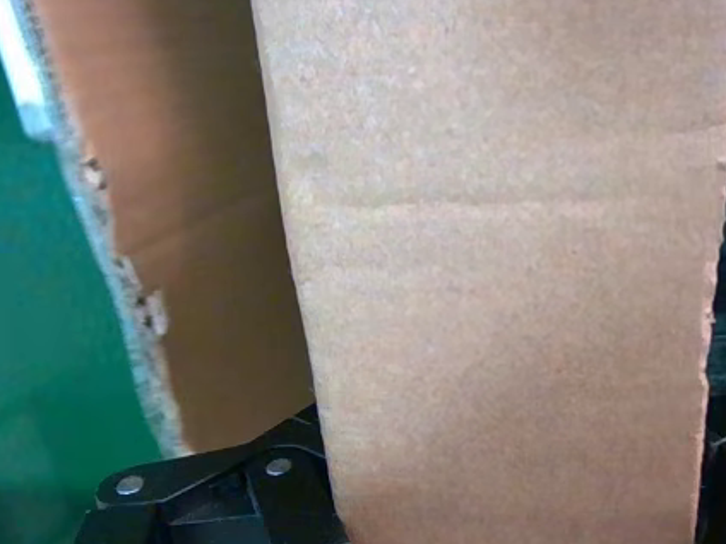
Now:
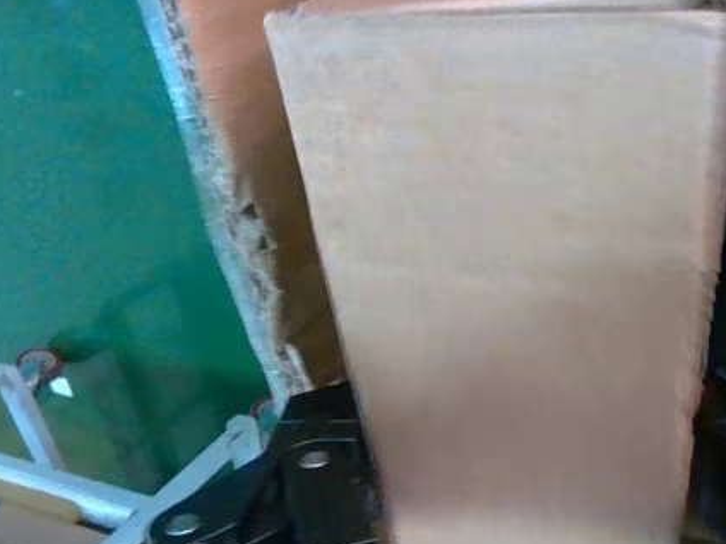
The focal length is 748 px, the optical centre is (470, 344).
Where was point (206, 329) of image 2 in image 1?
[67, 447]
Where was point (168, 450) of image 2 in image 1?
out of view
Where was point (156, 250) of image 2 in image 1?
[12, 370]
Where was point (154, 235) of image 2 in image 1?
[10, 355]
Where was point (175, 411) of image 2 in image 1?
[35, 540]
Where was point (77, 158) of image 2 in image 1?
out of view
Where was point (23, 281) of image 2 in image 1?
out of view
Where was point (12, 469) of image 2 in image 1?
out of view
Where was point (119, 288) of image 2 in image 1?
out of view
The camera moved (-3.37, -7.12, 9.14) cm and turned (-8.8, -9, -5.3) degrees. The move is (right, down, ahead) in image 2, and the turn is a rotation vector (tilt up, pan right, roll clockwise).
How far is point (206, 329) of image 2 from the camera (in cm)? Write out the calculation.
Match in image 1: (67, 447)
Lens distortion: small
With the camera's turn undone = (67, 447) rotated by (8.8, 9, 5.3) degrees = (208, 299)
Disparity in y = 299 - 329 = -30 px
Pixels from centre = 299 - 344 = -45 px
Depth = (focal length × move down - pixels from centre × move ahead) / disparity = (748 × (-7.12) - (-45) × 9.14) / (-30) = (-5325.76 - (-411.3)) / (-30) = -4914.46 / (-30) = 163.8 cm
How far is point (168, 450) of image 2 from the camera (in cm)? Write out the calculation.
Match in image 1: out of view, so can't triangulate
Depth ≈ 198.3 cm
